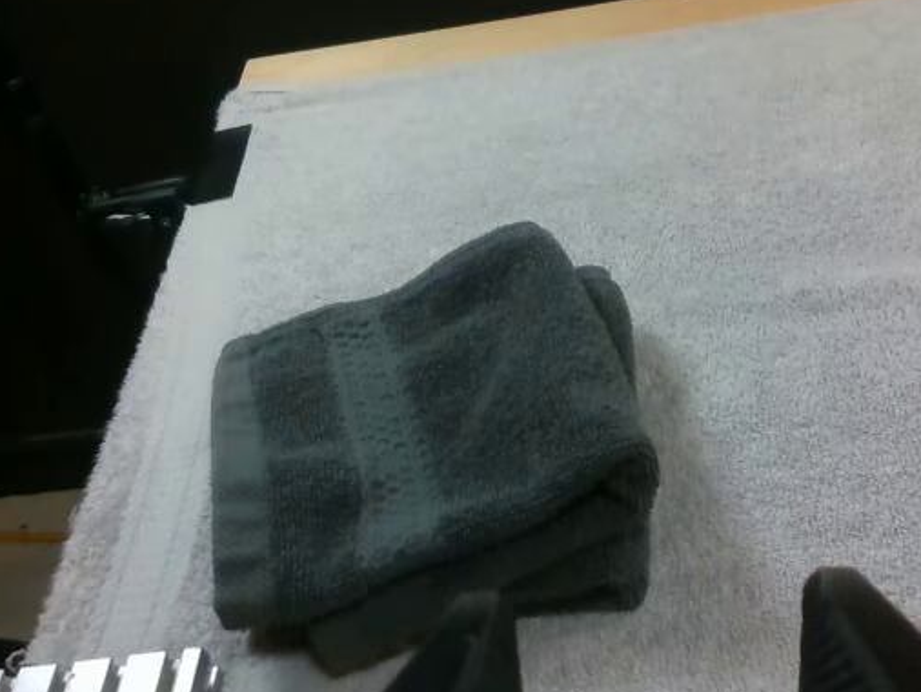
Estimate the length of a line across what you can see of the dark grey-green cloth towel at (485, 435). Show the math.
Physical size: about 14.1 cm
Endpoints: (213, 495), (636, 402)
Size in pixels = sqrt((636 - 213)^2 + (495 - 402)^2) = 433 px
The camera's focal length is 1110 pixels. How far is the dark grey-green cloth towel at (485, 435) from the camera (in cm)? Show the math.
Depth = focal length * physical size / size in pixels = 1110 * 14.1 / 433 = 36.1 cm
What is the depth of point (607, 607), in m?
0.358
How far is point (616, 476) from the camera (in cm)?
34.4
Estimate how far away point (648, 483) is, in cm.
34.6
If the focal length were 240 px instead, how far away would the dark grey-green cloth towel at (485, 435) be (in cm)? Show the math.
Depth = focal length * physical size / size in pixels = 240 * 14.1 / 433 = 7.8 cm
